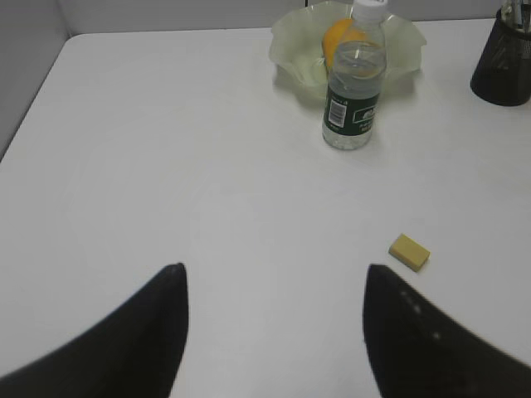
| the bottle at <357, 74> in-plane fingertip correction (inches) | right by 3 and up by 1 |
| forward TCP travel left to the bottle at <357, 74> (inches) | 13 |
